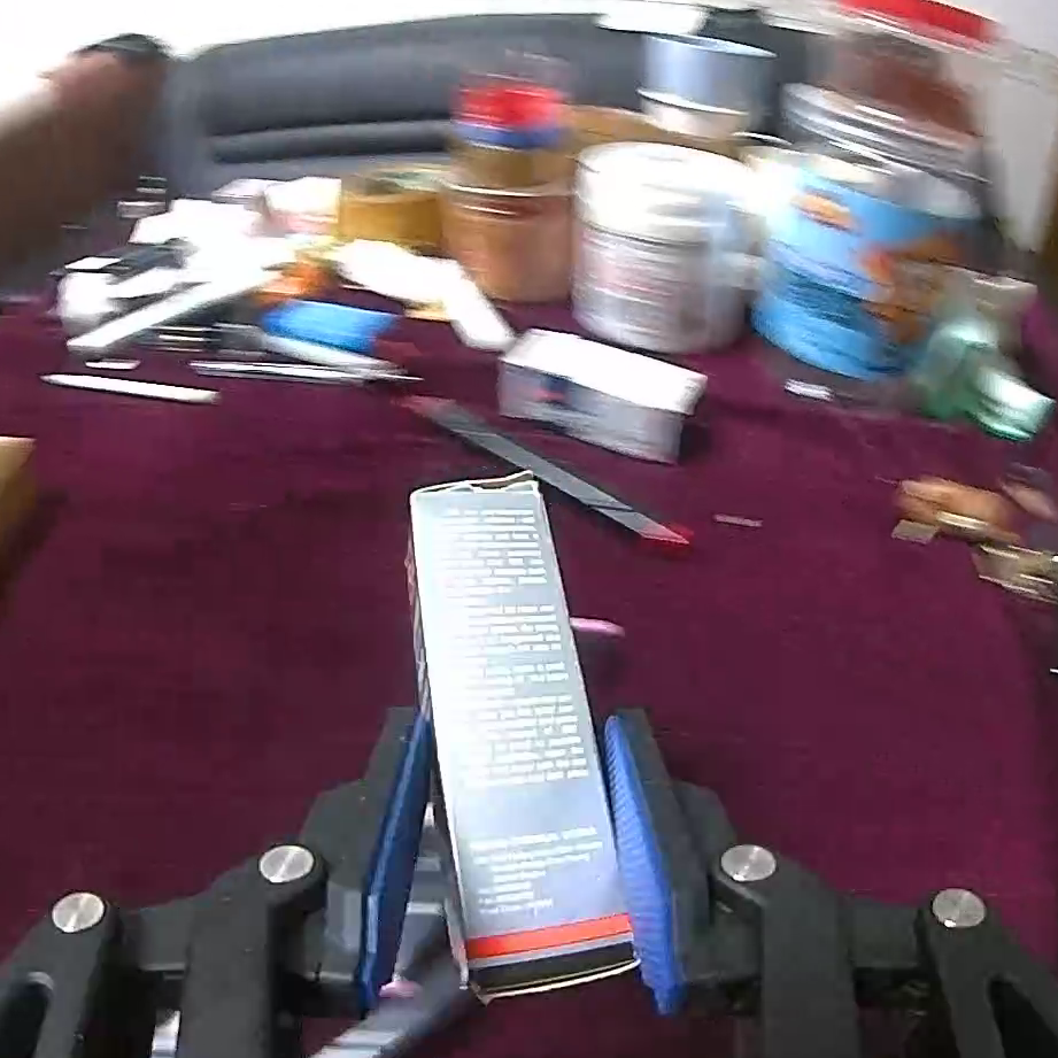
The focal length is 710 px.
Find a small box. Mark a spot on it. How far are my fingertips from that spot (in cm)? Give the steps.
Where the fingertips would meet: at (523, 737), depth ≈ 12.9 cm
Small box: at (520, 792), depth ≈ 10.6 cm
Forward = object depth - fingertip depth = 10.6 - 12.9 = -2.3 cm
Right of the fingertips ≈ -0.1 cm
Down from the fingertips ≈ 0.3 cm
Straight-line distance = √(forward² + right² + down²) = √((-2.3)² + (-0.1)² + 0.3²) = 2.3 cm
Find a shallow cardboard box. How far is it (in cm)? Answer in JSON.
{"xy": [4, 465], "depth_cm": 29.3}
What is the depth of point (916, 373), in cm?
32.8
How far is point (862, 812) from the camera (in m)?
0.21
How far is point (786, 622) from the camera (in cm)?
26.4
